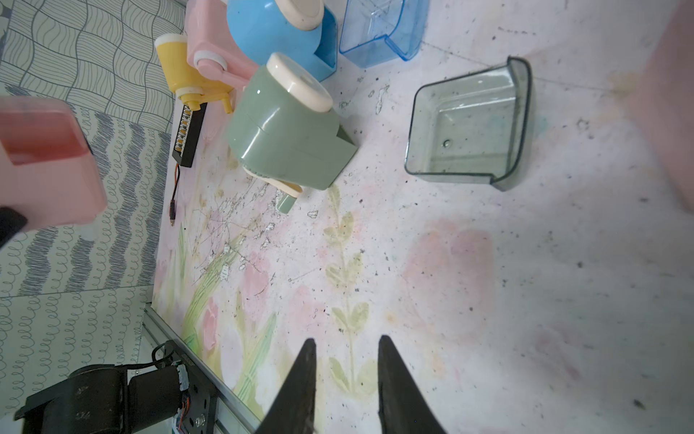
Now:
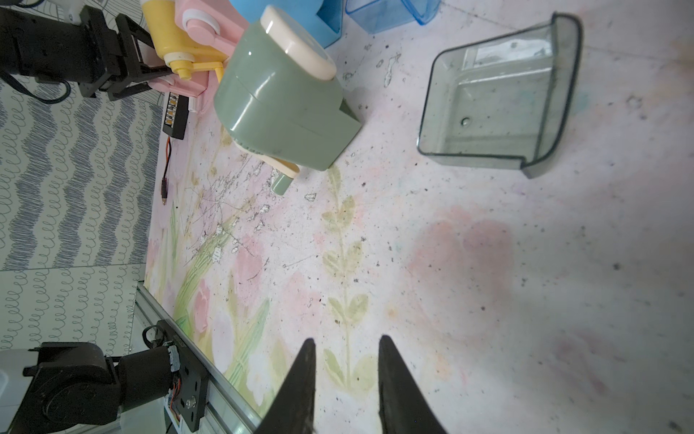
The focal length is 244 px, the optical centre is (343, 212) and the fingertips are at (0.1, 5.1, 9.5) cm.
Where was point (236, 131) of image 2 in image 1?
[245, 159]
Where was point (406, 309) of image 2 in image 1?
[403, 314]
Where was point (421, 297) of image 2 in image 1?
[416, 302]
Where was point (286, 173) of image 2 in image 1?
[289, 193]
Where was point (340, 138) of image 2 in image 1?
[338, 160]
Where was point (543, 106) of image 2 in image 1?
[511, 129]
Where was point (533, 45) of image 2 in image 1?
[499, 79]
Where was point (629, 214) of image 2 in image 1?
[587, 219]
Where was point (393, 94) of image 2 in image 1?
[384, 120]
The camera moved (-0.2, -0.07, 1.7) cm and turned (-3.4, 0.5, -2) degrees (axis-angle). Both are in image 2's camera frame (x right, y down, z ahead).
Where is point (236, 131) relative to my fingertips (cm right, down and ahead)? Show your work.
Match in image 1: (245, 159)
Lens distortion: small
Without the rotation = (245, 159) rotated by (3.4, -0.5, 2) degrees = (243, 140)
Shift in y = 140 − 131 = 9 px, too small to triangulate
Depth by eye ≈ 14.5 cm
Right of the camera ≈ -6.4 cm
Down from the camera ≈ -4.5 cm
Offset = (right, down, depth) − fingertips = (-6.4, -4.5, 14.5) − (0.1, 5.1, 9.5) = (-6.5, -9.6, 5.0) cm
Between the fingers? no
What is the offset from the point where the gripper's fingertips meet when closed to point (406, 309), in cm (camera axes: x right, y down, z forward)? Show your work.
Match in image 1: (403, 314)
Lens distortion: small, but non-square pixels can throw off triangulation
Depth by eye ≈ 15.2 cm
Right of the camera ≈ 3.9 cm
Down from the camera ≈ 5.6 cm
Offset = (right, down, depth) − fingertips = (3.9, 5.6, 15.2) − (0.1, 5.1, 9.5) = (3.8, 0.5, 5.7) cm
Between the fingers? no
